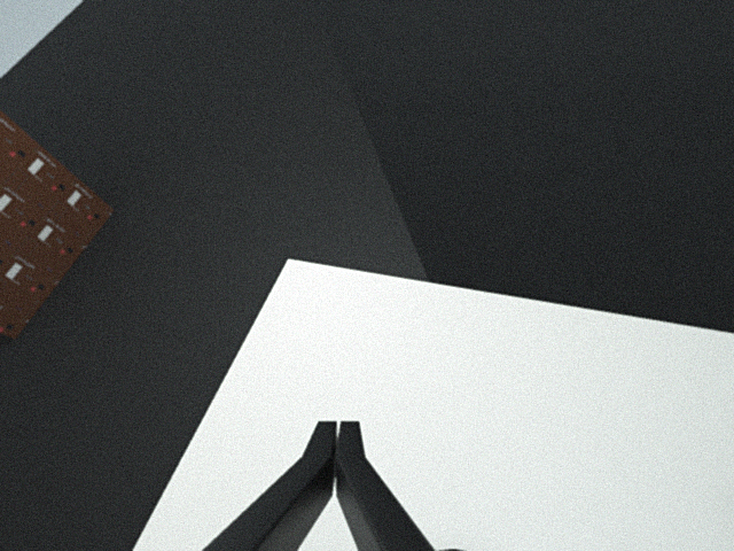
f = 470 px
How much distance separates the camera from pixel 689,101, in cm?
That's 45.4 centimeters.

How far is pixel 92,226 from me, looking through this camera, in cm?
It's 205.4 centimeters away.

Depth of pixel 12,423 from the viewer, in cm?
It's roughly 161.1 centimeters from the lens.

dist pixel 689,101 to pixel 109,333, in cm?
approx 179.5 centimeters

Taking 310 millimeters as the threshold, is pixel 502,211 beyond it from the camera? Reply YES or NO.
YES

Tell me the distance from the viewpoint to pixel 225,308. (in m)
1.581 meters, roughly.

